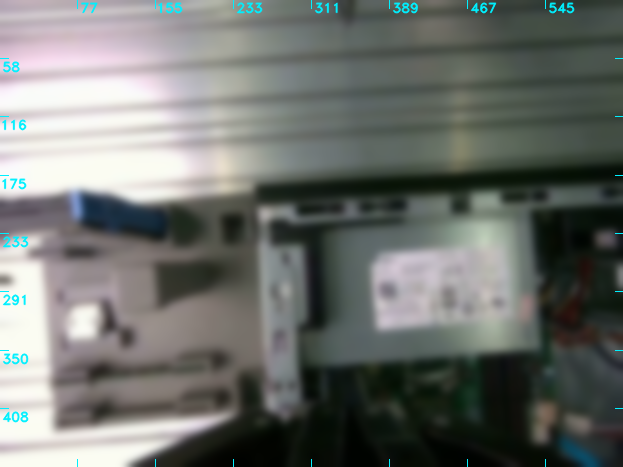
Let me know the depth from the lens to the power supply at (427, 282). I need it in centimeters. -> 21.6
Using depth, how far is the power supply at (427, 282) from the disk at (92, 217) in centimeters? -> 19.3
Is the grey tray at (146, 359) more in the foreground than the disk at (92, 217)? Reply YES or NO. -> NO
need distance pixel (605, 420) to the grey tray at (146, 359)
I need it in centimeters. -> 44.4
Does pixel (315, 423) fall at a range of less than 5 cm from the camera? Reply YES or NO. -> NO
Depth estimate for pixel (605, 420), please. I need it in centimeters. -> 36.6
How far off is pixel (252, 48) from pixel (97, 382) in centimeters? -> 35.9
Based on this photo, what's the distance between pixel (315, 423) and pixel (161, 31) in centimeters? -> 40.9
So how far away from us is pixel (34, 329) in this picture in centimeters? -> 37.1
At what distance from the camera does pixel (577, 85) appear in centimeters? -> 38.6
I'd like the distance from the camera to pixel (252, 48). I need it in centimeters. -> 38.3
